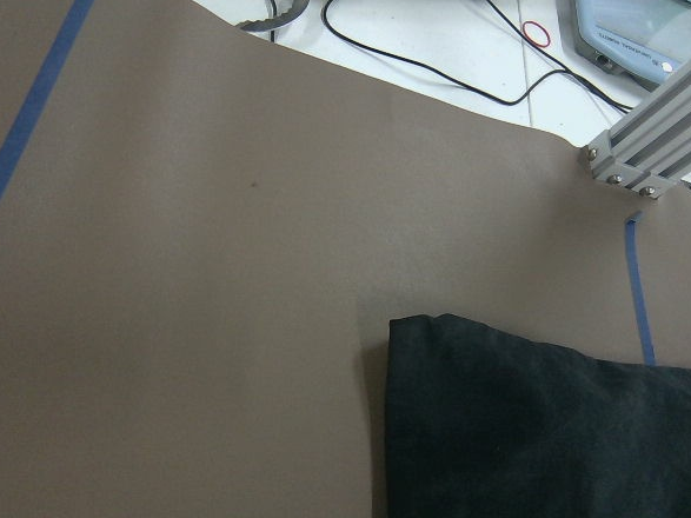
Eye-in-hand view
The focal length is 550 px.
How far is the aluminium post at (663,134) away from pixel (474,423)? about 0.24 m
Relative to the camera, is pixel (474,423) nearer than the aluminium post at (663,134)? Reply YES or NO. YES
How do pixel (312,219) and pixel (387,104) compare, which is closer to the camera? pixel (312,219)
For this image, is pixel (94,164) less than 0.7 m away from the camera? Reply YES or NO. YES
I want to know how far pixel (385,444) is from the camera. about 0.27 m
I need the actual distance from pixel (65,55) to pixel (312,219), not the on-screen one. about 0.17 m
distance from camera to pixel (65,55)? about 0.31 m
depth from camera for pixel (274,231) about 0.31 m
